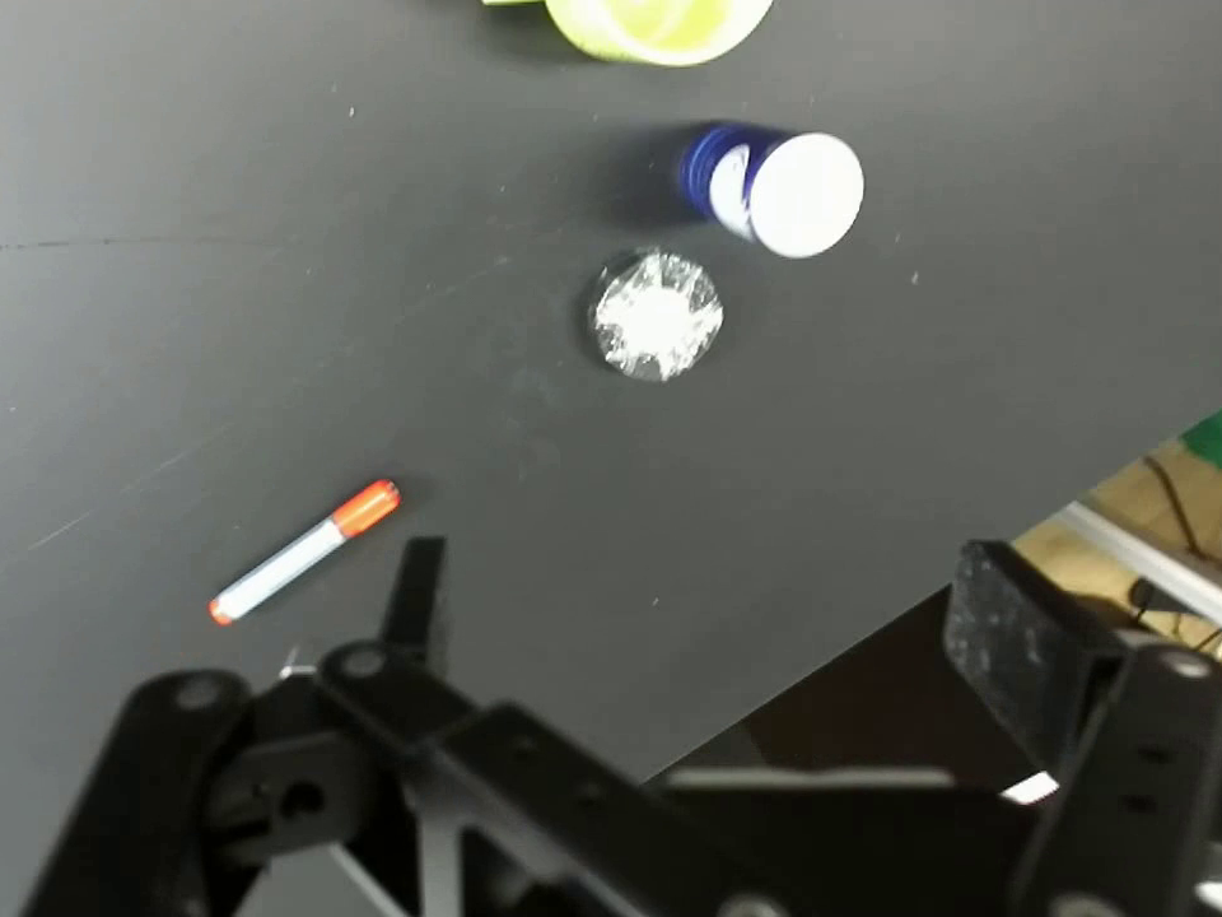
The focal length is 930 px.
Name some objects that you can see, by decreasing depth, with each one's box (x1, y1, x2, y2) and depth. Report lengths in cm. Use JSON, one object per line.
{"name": "orange and white marker", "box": [209, 480, 400, 625], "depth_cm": 53.8}
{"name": "blue bottle", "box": [678, 122, 864, 257], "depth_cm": 42.3}

